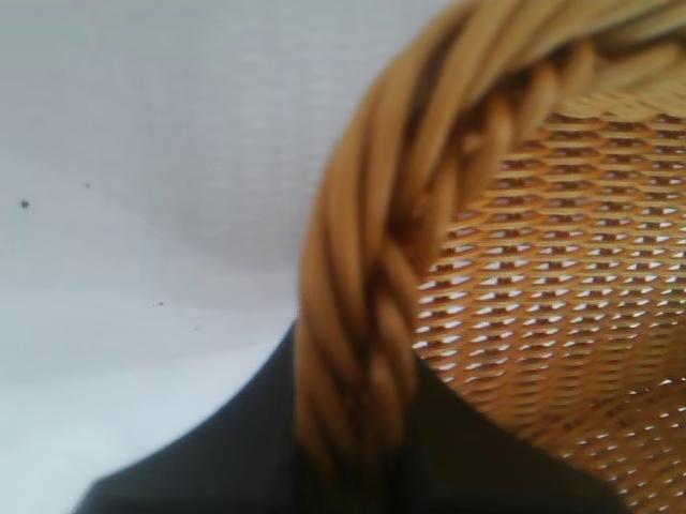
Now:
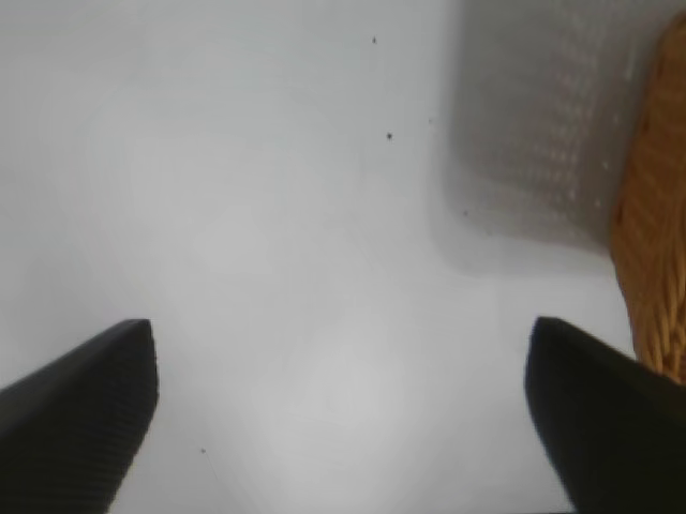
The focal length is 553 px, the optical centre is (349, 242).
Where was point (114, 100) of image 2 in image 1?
out of view
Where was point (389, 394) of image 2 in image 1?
out of view
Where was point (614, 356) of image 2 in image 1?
on the gripper
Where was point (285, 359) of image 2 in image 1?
out of view
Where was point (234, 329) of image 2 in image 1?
out of view
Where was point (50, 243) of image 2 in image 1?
out of view
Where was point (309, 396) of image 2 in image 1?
out of view
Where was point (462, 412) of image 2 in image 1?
out of view
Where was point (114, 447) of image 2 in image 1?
on the gripper
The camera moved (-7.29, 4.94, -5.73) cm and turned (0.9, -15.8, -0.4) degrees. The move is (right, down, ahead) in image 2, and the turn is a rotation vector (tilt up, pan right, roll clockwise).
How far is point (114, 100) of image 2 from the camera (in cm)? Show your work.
Same point in image 1: out of view, so can't triangulate
Depth by eye ≈ 23.8 cm
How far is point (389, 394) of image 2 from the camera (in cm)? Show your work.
Same point in image 1: out of view, so can't triangulate
Depth by eye ≈ 31.8 cm
